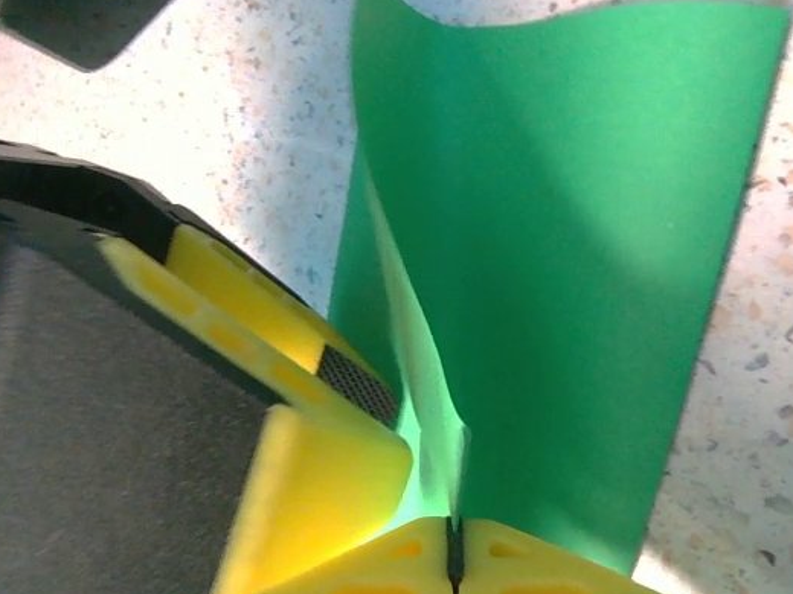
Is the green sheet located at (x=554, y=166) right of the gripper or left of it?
right
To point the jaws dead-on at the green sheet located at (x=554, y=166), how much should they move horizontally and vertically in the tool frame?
18 mm right / 51 mm up
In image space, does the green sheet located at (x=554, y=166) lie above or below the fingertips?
above
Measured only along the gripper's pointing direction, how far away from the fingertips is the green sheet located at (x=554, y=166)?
about 42 mm
